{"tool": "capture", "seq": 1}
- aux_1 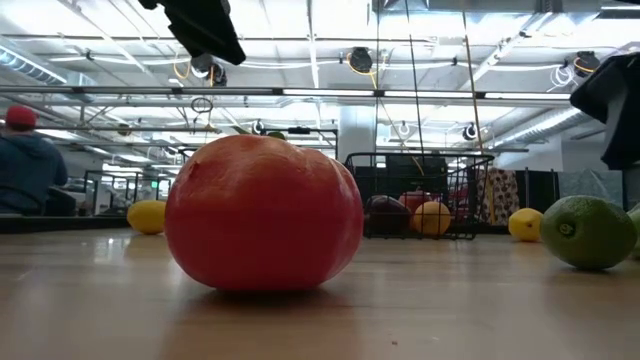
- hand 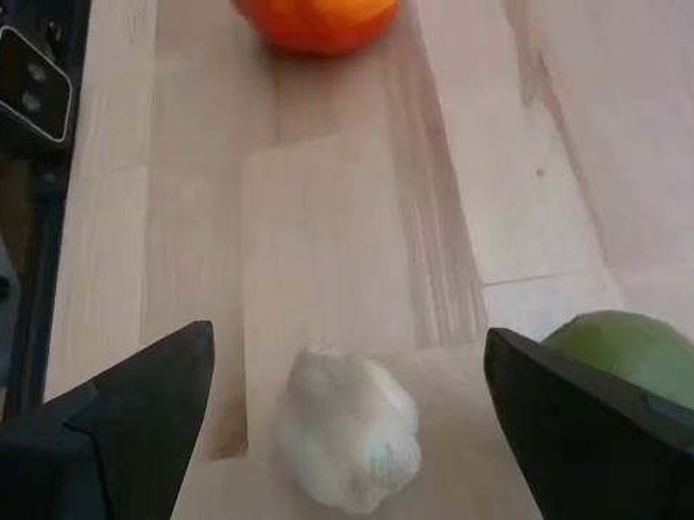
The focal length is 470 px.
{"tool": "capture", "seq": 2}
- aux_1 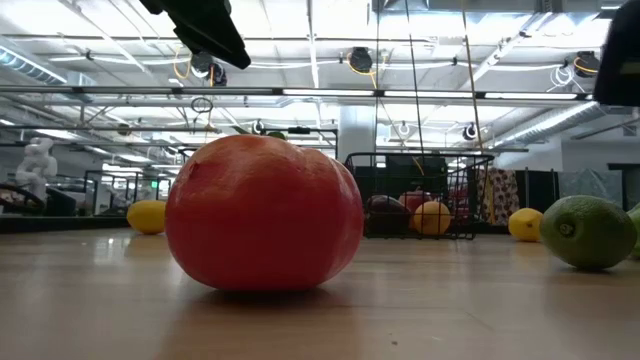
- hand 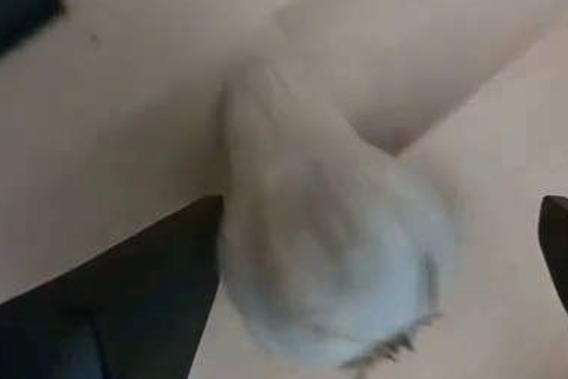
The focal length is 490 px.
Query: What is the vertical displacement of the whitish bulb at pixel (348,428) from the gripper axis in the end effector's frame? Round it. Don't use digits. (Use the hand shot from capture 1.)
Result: Down four centimetres
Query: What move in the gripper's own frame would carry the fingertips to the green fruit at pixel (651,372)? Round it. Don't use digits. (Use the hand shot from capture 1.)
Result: Right eight centimetres, down one centimetre, forward one centimetre
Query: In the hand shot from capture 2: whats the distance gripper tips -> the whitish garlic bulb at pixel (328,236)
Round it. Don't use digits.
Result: Two centimetres
